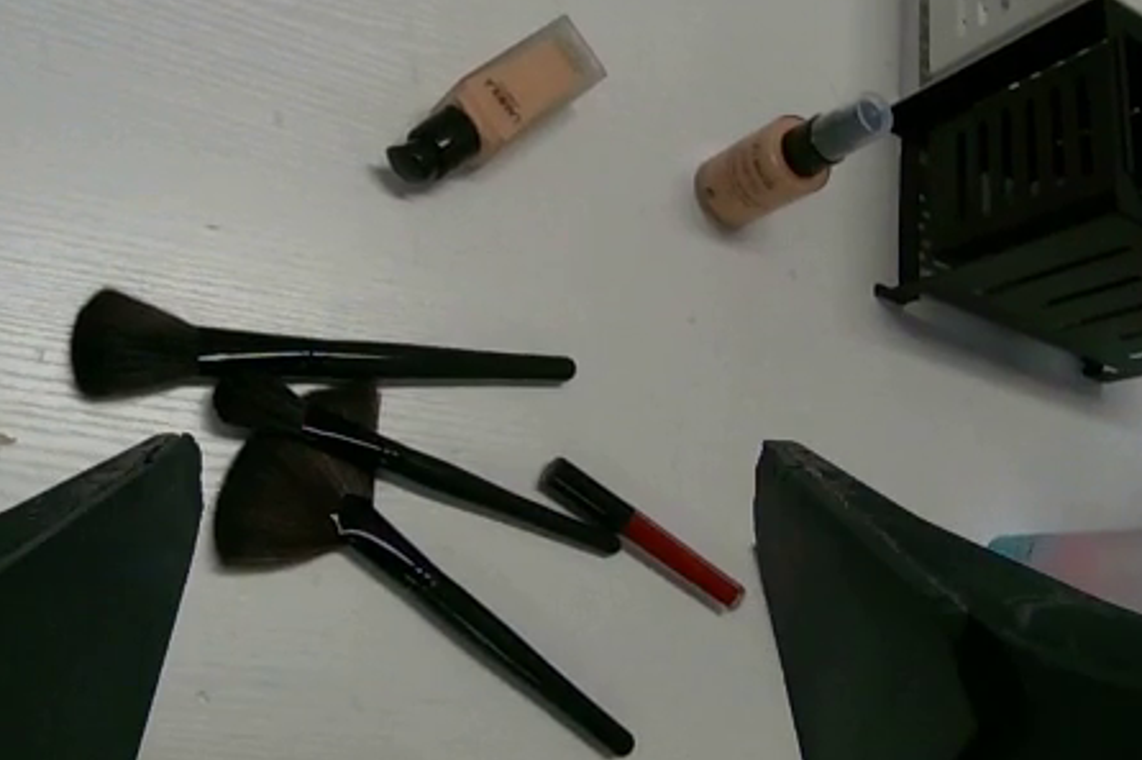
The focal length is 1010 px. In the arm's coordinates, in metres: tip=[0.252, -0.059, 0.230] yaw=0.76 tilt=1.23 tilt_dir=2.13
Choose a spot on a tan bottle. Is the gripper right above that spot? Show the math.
Tan bottle: at (554, 67)
Going straight down, the gripper lands at: (177, 560)
Offset right in the picture ≈ 0.122 m
Offset up in the picture ≈ 0.200 m
Picture right, in the arm's axes = (cos(yaw), sin(yaw)) = (cos(0.76), sin(0.76)) = (0.725, 0.689)
Picture up, in the arm's axes = (-sin(yaw), cos(yaw)) = (-0.689, 0.725)
Move = offset right * picture right + offset up * picture up = 0.122 * (0.725, 0.689) + 0.200 * (-0.689, 0.725) = (-0.049, 0.229) m
Goal = tip + move = (0.252, -0.059) + (-0.049, 0.229) = (0.203, 0.170) m
Length of the move = sqrt((-0.049)^2 + 0.229^2) = 0.234 m
Lined up (within 0.02 m)? 0.234 >= 0.02, so no
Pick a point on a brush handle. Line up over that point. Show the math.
Brush handle: at (369, 536)
Going straight down, the gripper lands at: (177, 560)
Offset right in the picture ≈ 0.063 m
Offset up in the picture ≈ 0.011 m
Picture right, in the arm's axes = (cos(yaw), sin(yaw)) = (cos(0.76), sin(0.76)) = (0.725, 0.689)
Picture up, in the arm's axes = (-sin(yaw), cos(yaw)) = (-0.689, 0.725)
Move = offset right * picture right + offset up * picture up = 0.063 * (0.725, 0.689) + 0.011 * (-0.689, 0.725) = (0.038, 0.051) m
Goal = tip + move = (0.252, -0.059) + (0.038, 0.051) = (0.290, -0.008) m
Length of the move = sqrt(0.038^2 + 0.051^2) = 0.064 m
Lined up before moving (within 0.02 m)? 0.064 >= 0.02, so no
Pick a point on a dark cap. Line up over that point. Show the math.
Dark cap: at (444, 139)
Going straight down, the gripper lands at: (177, 560)
Offset right in the picture ≈ 0.078 m
Offset up in the picture ≈ 0.160 m
Picture right, in the arm's axes = (cos(yaw), sin(yaw)) = (cos(0.76), sin(0.76)) = (0.725, 0.689)
Picture up, in the arm's axes = (-sin(yaw), cos(yaw)) = (-0.689, 0.725)
Move = offset right * picture right + offset up * picture up = 0.078 * (0.725, 0.689) + 0.160 * (-0.689, 0.725) = (-0.054, 0.170) m
Goal = tip + move = (0.252, -0.059) + (-0.054, 0.170) = (0.198, 0.111) m
Length of the move = sqrt((-0.054)^2 + 0.170^2) = 0.178 m
Lined up before moving (within 0.02 m)? 0.178 >= 0.02, so no
